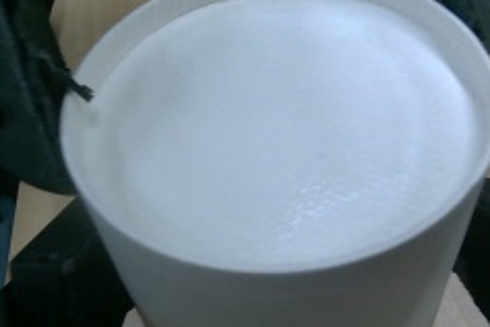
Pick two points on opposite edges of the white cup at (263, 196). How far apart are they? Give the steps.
Physical span: about 5.1 cm
Edges: (83, 196), (474, 196)
Apparent span = 474 - 83 = 391 px
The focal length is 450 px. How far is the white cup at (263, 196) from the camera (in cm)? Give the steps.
Distance = focal length * physical span / apparent span = 450 * 5.1 / 391 = 5.9 cm
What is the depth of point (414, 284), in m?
0.063
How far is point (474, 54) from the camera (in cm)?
6.5
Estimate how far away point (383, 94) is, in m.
0.065
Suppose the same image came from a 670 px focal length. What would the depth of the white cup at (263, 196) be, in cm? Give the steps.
Distance = focal length * physical span / apparent span = 670 * 5.1 / 391 = 8.7 cm
